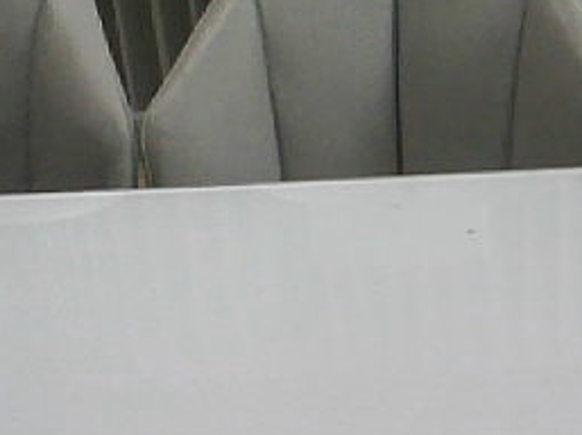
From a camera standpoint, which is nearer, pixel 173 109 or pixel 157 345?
pixel 157 345

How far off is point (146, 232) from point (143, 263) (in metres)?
0.062

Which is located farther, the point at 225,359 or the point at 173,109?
the point at 173,109

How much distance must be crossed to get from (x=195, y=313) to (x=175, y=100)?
0.455m

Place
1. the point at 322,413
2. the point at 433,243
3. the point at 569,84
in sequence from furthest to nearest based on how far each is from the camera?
the point at 569,84
the point at 433,243
the point at 322,413

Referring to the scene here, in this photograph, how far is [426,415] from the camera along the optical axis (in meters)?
0.529

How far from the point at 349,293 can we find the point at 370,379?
11.7cm

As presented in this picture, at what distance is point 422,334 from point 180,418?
14.6 cm

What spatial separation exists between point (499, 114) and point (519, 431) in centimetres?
63.1

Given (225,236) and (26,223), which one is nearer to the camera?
(225,236)

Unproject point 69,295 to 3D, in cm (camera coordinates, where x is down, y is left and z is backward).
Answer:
(5.0, 14.0, -72.4)

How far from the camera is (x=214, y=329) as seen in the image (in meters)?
0.652

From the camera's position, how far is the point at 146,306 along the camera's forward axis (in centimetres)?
69.2

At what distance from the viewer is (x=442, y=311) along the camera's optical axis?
0.642m

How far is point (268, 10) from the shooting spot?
1.142 metres

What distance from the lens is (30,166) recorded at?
3.842 feet

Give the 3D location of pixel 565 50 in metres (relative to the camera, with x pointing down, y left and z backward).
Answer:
(-0.157, -0.257, -1.033)

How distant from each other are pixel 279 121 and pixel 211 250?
15.37 inches

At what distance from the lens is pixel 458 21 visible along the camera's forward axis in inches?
43.73

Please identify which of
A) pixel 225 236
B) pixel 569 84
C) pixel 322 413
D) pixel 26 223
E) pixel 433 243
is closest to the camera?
pixel 322 413

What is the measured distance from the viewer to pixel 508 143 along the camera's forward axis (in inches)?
43.11

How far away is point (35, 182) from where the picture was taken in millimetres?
1169

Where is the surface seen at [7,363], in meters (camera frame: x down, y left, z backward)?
(0.082, 0.157, -0.637)
